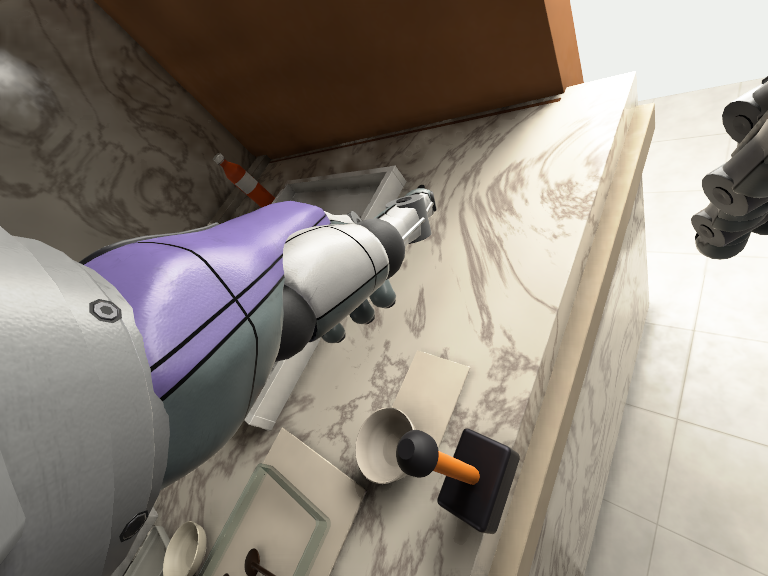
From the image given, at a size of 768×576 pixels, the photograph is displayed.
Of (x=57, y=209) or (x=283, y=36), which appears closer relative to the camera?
(x=283, y=36)

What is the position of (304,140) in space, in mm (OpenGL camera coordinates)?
(-292, 543, -1295)

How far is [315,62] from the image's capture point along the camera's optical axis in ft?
3.12

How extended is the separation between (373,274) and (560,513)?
0.80 metres

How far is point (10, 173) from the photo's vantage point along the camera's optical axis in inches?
41.40

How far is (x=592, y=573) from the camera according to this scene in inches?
38.86

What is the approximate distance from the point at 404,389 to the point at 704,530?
99.4cm

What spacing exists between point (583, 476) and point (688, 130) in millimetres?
1584

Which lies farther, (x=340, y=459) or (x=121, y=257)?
(x=340, y=459)

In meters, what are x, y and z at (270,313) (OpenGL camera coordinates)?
(-0.024, -0.005, -0.076)

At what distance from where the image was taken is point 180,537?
642mm

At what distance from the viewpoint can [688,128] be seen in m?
1.53

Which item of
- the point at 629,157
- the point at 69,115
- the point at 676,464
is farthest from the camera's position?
the point at 69,115

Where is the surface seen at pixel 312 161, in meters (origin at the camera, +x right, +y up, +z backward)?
(-0.258, 0.457, -1.272)

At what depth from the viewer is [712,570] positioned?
0.88 metres

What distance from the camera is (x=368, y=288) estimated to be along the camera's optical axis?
108mm

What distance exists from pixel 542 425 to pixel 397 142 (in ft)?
2.68

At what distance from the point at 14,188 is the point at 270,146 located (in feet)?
2.63

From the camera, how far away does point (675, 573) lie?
906 mm

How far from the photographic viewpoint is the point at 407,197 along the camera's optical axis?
150 mm

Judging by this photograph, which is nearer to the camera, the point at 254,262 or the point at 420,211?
the point at 254,262

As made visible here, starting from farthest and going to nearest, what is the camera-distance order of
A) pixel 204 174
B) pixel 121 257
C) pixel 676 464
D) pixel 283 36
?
pixel 204 174
pixel 676 464
pixel 283 36
pixel 121 257

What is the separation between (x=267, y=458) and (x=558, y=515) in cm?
55.8
